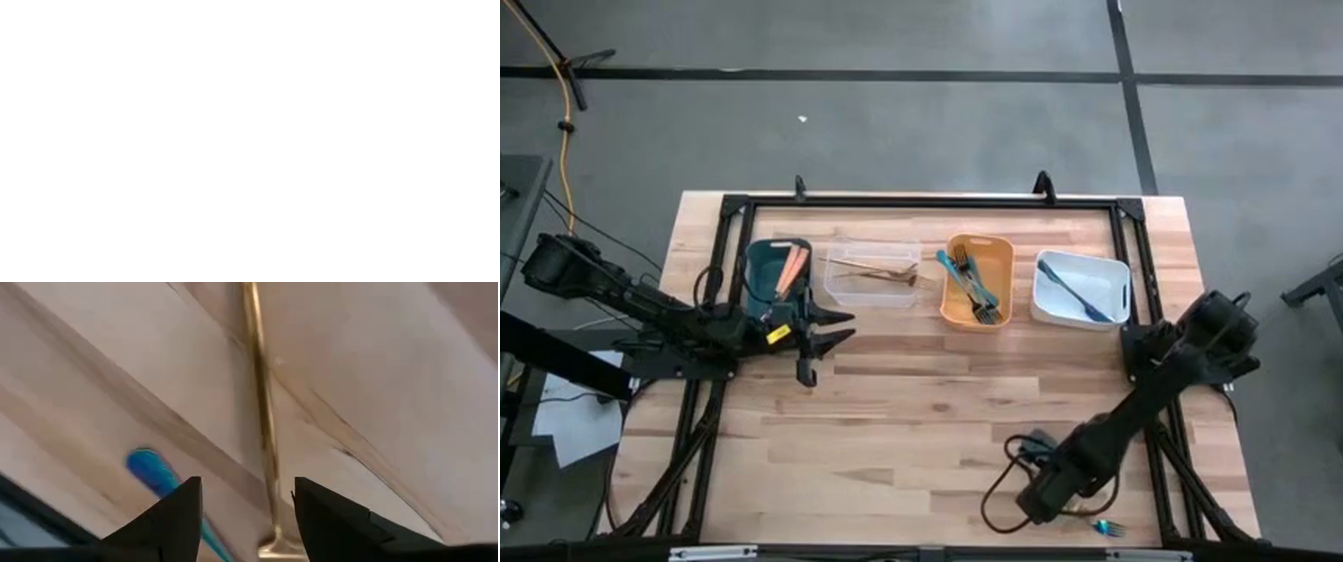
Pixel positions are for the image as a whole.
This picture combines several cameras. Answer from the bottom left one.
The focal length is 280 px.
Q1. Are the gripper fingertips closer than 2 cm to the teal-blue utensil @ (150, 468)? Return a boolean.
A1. false

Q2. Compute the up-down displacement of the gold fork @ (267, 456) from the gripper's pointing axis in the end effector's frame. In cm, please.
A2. up by 0.6 cm

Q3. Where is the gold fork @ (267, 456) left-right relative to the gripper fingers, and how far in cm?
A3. right by 0.8 cm

